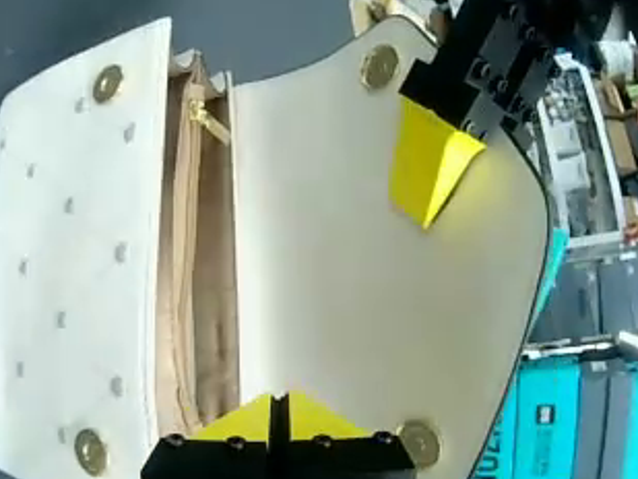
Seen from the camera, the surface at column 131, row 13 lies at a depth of 30.7 cm.
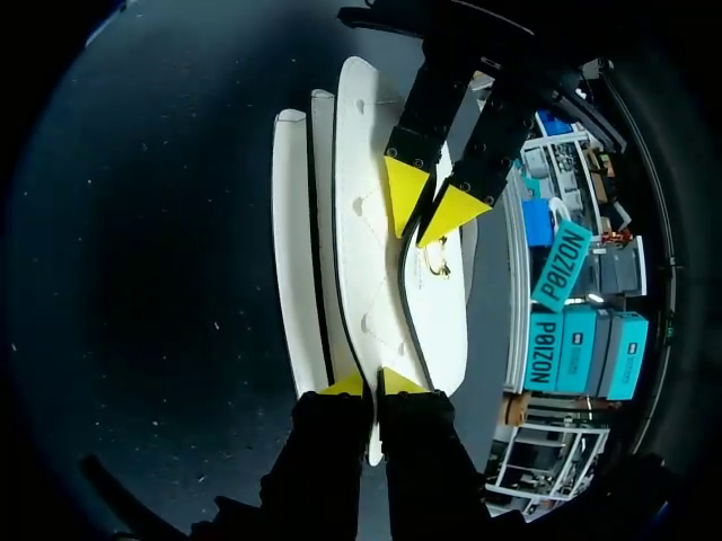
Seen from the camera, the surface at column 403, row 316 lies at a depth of 12.1 cm.
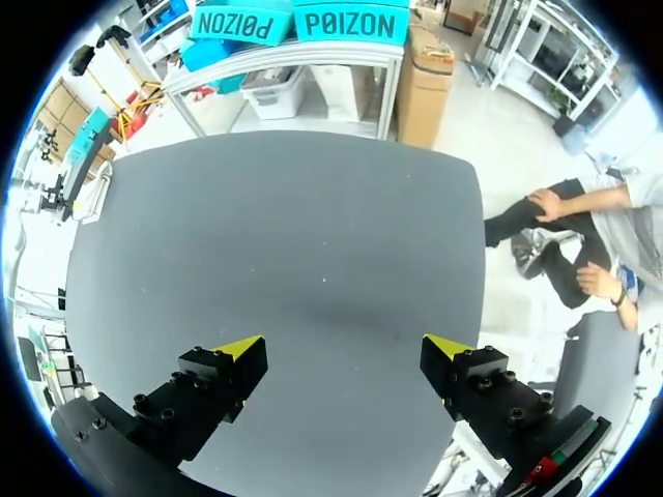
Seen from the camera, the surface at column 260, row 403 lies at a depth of 22.7 cm.
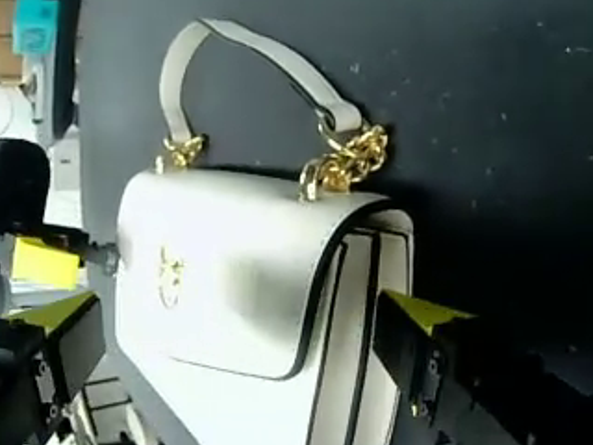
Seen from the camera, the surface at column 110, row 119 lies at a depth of 45.4 cm.
